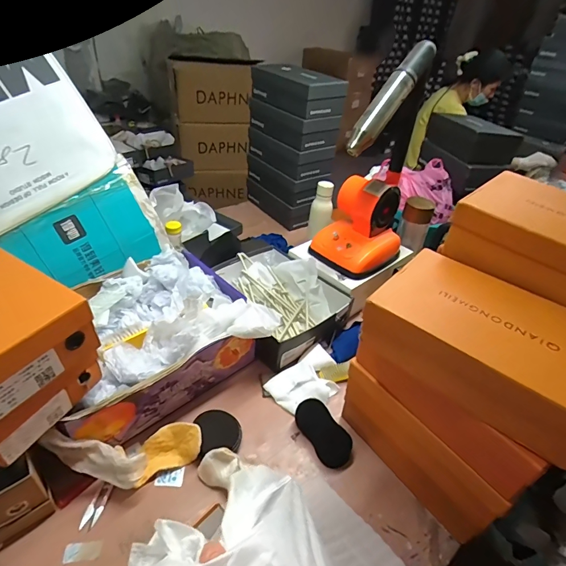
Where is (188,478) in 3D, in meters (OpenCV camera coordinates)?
(-0.163, 0.336, 0.653)

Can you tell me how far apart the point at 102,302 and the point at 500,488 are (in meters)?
0.743

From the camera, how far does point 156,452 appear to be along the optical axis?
0.666 meters

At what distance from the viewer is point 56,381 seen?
1.682ft

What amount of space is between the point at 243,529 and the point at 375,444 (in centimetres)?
52.6

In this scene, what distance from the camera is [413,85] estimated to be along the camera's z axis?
2.553 ft

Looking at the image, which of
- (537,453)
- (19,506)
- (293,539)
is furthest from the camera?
(19,506)

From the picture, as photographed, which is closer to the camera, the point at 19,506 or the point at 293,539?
the point at 293,539

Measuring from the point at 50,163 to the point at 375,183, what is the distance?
70.1 centimetres

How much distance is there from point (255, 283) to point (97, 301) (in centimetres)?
37.7

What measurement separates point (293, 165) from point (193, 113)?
4.897 feet

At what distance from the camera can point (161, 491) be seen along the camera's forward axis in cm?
63.2

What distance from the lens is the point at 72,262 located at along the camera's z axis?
0.780 meters

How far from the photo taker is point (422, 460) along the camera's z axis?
1.954 feet

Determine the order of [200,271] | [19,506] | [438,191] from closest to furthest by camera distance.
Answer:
1. [19,506]
2. [200,271]
3. [438,191]

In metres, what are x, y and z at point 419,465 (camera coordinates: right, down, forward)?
(0.217, 0.290, 0.604)

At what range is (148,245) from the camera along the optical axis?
88.5 cm

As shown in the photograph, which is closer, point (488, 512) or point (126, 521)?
point (488, 512)

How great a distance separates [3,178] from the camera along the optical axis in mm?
681

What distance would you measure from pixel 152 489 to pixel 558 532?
99.6cm

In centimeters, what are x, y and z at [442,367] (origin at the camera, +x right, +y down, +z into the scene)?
(20.2, 10.8, 48.3)

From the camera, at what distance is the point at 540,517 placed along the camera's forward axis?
96.1 centimetres
